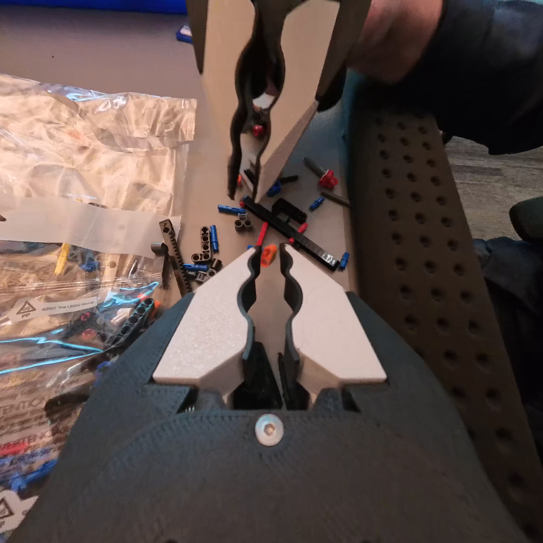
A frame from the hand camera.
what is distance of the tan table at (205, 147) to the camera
0.229 meters
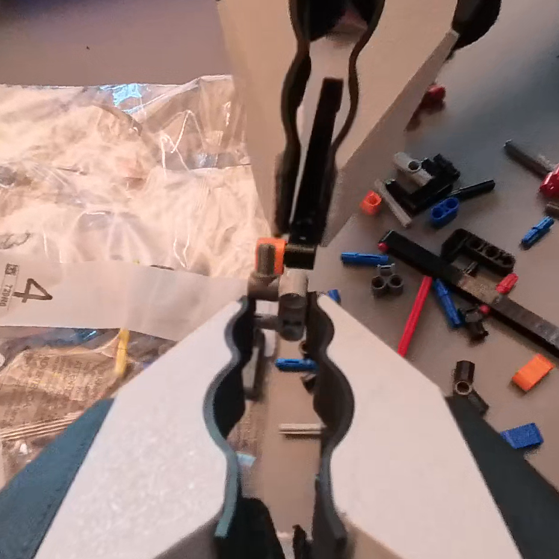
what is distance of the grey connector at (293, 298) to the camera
0.131 meters
